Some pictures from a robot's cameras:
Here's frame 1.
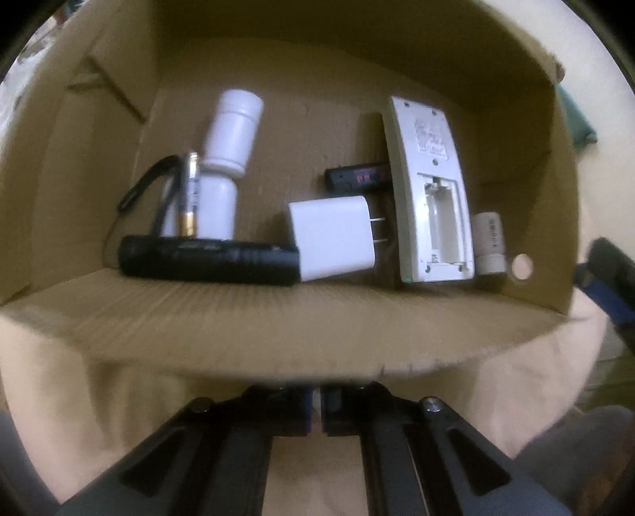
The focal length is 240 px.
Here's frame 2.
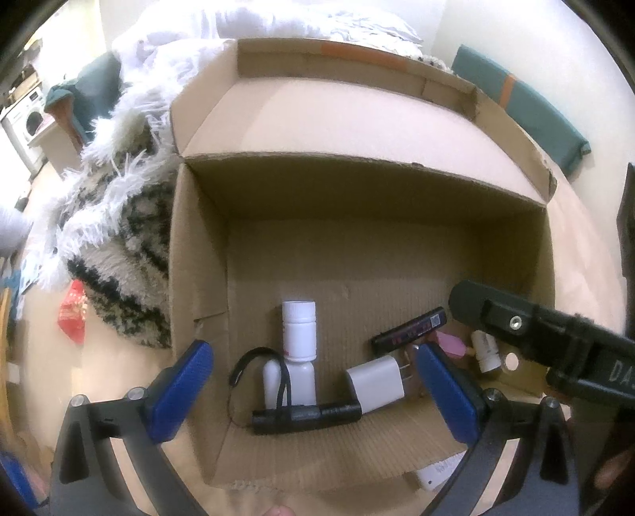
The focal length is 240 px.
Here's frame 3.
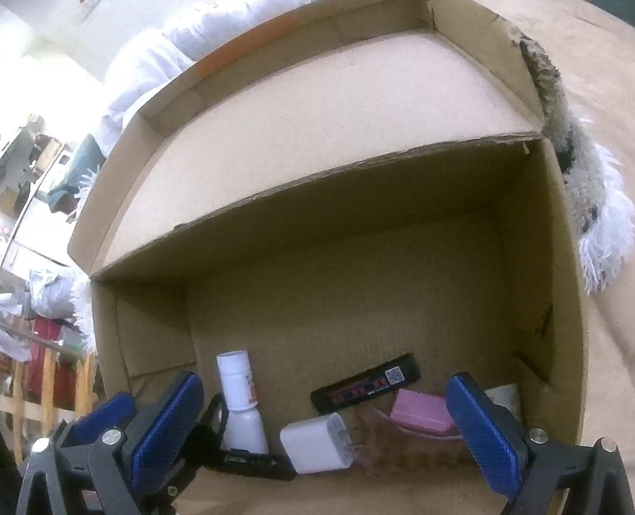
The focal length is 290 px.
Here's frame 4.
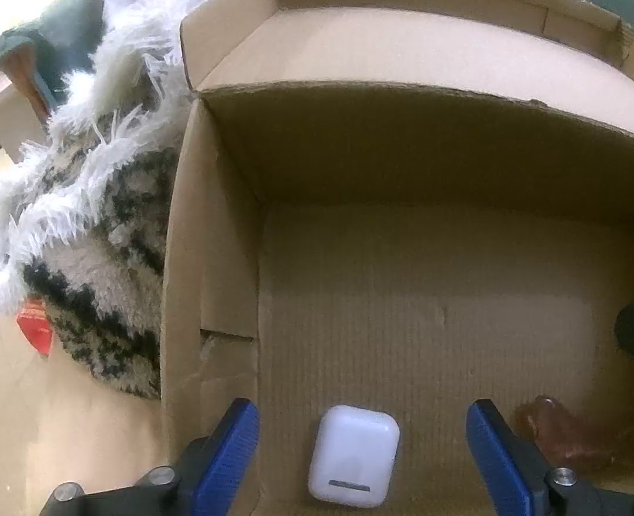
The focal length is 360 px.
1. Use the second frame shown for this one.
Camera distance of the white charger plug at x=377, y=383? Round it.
roughly 18 cm
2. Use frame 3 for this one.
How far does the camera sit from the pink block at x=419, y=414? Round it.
roughly 16 cm
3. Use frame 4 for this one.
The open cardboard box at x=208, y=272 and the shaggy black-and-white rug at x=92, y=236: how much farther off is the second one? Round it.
roughly 6 cm
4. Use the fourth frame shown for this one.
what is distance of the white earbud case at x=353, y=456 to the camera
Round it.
roughly 16 cm
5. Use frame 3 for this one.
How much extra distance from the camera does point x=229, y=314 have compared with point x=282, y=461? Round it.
roughly 6 cm
